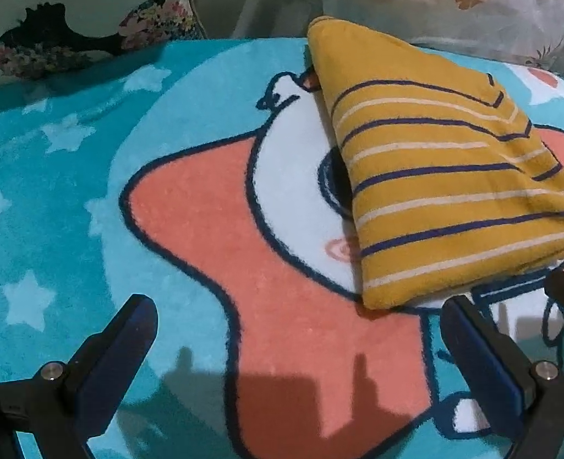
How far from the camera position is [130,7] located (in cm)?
26.9

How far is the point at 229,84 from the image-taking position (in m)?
0.318

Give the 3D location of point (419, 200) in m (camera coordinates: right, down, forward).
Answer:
(0.087, -0.017, 0.201)

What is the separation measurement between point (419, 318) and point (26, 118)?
1.455 feet

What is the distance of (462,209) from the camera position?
201mm

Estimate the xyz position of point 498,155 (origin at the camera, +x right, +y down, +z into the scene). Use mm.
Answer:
(165, -53, 216)

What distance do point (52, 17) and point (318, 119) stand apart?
0.292 metres

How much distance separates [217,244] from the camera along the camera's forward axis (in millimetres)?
243

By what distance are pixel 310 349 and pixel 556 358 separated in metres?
0.213

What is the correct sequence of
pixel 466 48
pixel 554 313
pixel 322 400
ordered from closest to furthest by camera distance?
pixel 322 400 → pixel 554 313 → pixel 466 48

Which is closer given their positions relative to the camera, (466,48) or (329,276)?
(329,276)

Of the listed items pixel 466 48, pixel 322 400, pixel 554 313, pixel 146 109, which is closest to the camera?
pixel 322 400

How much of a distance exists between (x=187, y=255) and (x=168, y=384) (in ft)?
0.305

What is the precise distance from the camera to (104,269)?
23.1 centimetres

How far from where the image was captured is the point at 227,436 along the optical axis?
18.4 cm

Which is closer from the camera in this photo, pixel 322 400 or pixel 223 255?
pixel 322 400

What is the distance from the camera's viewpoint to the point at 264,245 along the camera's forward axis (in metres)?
0.243

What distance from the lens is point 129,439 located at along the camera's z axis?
0.178 m

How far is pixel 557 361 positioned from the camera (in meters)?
0.199

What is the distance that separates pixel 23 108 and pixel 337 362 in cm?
42.7

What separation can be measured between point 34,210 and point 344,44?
1.074ft

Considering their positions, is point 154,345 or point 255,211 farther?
point 255,211

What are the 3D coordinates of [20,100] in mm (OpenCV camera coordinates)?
(-335, -151, 309)
